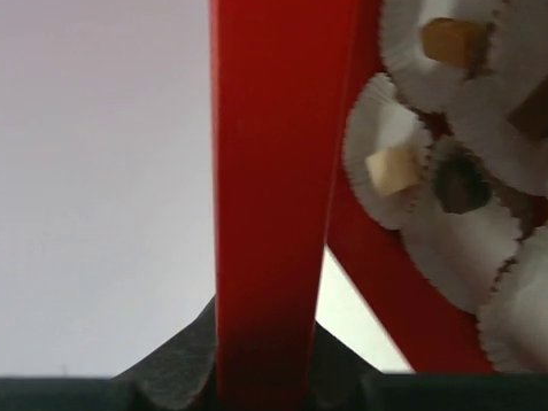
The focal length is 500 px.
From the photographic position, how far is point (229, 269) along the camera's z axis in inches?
2.51

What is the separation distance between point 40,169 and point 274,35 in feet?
1.405

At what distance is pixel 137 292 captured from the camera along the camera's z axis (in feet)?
1.950

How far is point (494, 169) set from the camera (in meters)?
0.232

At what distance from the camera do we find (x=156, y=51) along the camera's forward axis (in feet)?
1.296

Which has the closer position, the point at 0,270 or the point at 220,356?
the point at 220,356

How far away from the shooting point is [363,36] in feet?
0.917

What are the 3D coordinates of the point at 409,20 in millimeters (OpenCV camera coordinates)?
(72, -98, 269)

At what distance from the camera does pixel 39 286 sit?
0.524 meters

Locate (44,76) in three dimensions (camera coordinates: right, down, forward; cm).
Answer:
(-17.2, -9.7, 37.3)

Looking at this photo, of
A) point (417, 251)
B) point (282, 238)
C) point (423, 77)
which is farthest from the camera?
point (417, 251)

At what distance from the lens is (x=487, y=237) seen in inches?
10.11

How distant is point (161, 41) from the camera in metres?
0.392

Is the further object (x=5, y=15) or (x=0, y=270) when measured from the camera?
(x=0, y=270)

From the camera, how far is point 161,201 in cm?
50.9

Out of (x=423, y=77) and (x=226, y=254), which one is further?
(x=423, y=77)

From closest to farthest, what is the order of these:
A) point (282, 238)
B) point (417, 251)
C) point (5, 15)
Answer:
point (282, 238) < point (417, 251) < point (5, 15)

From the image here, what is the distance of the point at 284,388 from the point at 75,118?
38.4 cm

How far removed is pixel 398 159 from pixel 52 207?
325mm

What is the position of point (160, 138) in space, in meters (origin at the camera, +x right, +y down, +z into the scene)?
(-0.103, -0.061, 0.454)

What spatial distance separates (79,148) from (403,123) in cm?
27.9

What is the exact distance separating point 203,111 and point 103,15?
0.398 feet

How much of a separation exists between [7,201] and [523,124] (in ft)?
1.335
